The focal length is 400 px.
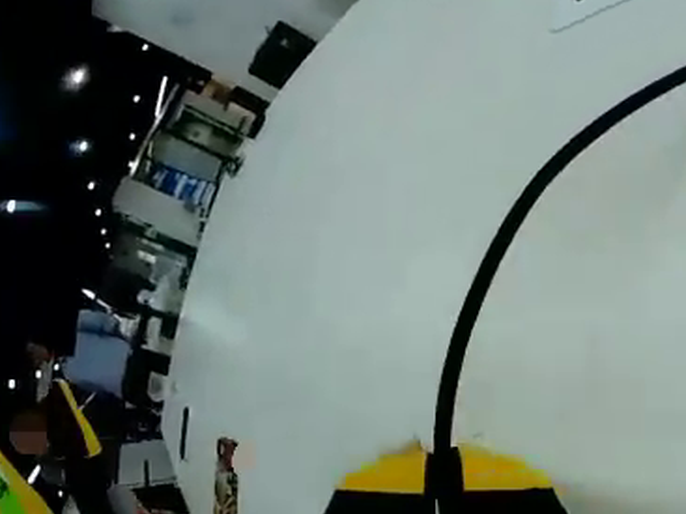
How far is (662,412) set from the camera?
8.6 cm

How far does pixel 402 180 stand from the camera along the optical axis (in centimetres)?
28.3

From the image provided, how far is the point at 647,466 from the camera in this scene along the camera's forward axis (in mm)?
83

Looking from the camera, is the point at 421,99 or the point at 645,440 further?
the point at 421,99

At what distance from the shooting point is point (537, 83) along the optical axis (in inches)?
7.53

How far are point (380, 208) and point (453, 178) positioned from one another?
3.13 inches

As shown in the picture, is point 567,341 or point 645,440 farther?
point 567,341

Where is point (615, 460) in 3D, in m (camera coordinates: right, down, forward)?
(0.084, 0.069, 0.093)

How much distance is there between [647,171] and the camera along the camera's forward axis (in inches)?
4.63

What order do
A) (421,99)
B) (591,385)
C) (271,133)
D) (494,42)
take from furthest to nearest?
(271,133) → (421,99) → (494,42) → (591,385)

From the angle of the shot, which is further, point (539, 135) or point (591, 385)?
point (539, 135)

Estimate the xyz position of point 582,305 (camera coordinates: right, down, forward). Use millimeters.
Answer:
(89, 19, 128)

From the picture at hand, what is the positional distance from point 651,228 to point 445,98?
0.656 feet

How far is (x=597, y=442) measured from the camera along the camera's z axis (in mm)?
102

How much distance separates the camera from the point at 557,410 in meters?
0.121

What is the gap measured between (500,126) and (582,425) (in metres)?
0.169

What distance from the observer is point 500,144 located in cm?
20.2

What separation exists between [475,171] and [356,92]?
31.9 cm

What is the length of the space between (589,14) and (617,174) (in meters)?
0.122

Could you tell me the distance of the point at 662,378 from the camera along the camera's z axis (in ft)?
0.297

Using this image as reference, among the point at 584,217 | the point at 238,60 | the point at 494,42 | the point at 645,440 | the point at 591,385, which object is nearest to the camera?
the point at 645,440

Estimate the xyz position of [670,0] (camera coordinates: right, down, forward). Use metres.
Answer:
(0.157, -0.138, 0.118)

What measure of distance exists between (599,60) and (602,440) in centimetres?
18.1
